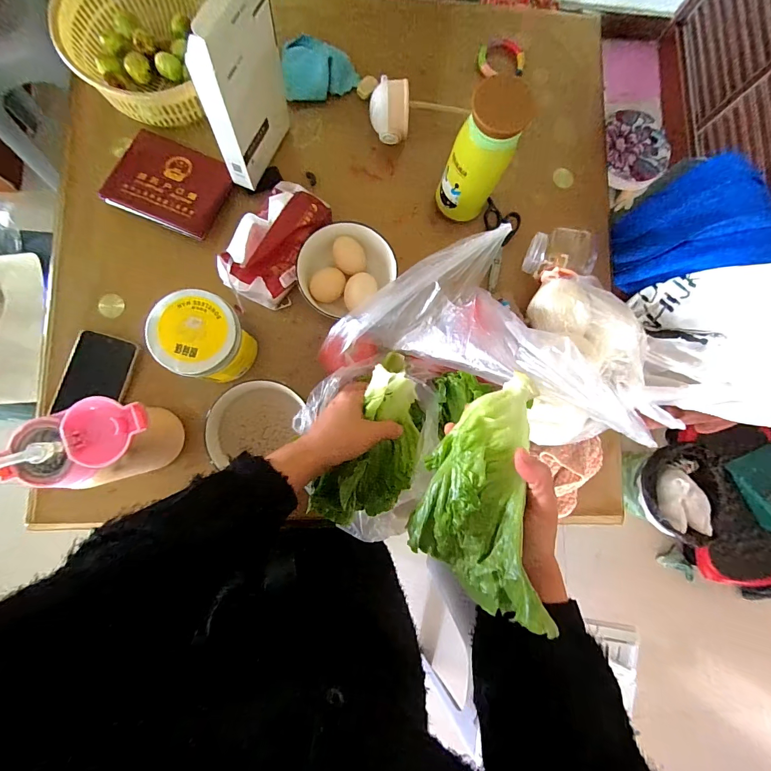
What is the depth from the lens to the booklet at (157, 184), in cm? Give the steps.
Edge pixels: (118, 161), (223, 206)
Real size across the view ≈ 15.4 cm
Size in pixels = √((223 - 118)² + (206 - 161)²) = 114 px
Focal length ≈ 370 px
Depth = focal length × real size / size in pixels = 370 × 15.4 / 114 = 50.0 cm
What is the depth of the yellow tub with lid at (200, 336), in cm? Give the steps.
Edge pixels: (144, 340), (256, 340)
Real size across the view ≈ 13.7 cm
Size in pixels = 256 - 144 = 112 px
Depth = focal length × real size / size in pixels = 370 × 13.7 / 112 = 45.3 cm
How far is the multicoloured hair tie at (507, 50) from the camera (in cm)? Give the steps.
Edge pixels: (476, 58), (525, 58)
Real size across the view ≈ 7.6 cm
Size in pixels = 525 - 476 = 49 px
Depth = focal length × real size / size in pixels = 370 × 7.6 / 49 = 57.4 cm
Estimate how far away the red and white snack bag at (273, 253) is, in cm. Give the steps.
Edge pixels: (303, 188), (242, 297)
Real size across the view ≈ 15.9 cm
Size in pixels = √((303 - 242)² + (297 - 188)²) = 125 px
Depth = focal length × real size / size in pixels = 370 × 15.9 / 125 = 47.1 cm
